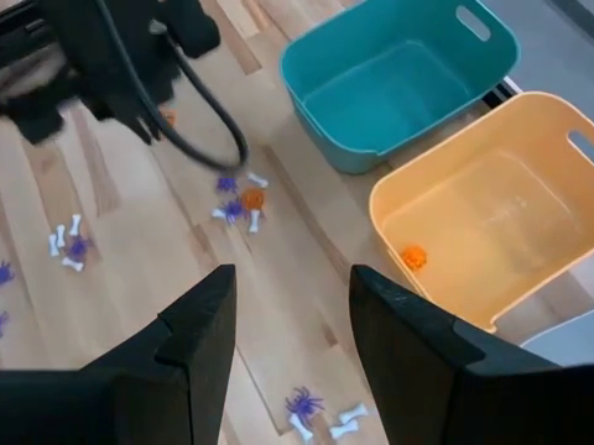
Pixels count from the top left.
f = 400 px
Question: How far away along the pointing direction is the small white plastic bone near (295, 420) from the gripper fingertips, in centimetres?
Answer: 17.4 cm.

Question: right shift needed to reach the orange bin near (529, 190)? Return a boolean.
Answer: True

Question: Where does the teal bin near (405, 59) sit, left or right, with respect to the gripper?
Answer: Right.

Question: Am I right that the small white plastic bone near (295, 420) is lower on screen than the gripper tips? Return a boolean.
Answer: True.

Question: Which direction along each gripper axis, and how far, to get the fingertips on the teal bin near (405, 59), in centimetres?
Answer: Right: 15.3 cm, then up: 6.7 cm, then forward: 40.1 cm.

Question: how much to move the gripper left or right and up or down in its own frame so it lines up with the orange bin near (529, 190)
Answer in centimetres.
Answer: Right: 25.2 cm, then down: 5.6 cm.

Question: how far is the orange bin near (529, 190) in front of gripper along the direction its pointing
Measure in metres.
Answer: 0.282 m.

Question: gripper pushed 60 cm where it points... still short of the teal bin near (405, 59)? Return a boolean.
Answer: False

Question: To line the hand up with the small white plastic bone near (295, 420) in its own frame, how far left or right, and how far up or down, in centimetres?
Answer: Right: 1.8 cm, then down: 23.7 cm.

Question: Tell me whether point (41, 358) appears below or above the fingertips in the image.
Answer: Below.

